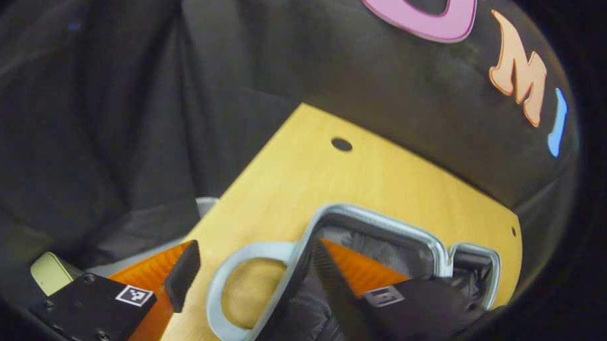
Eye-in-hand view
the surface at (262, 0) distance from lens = 13.9 inches
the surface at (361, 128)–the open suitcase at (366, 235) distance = 15.3 inches
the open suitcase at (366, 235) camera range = 10.6 inches
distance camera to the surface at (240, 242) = 9.7 inches
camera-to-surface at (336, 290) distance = 3.6 inches
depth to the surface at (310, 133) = 18.8 inches
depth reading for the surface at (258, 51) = 18.4 inches
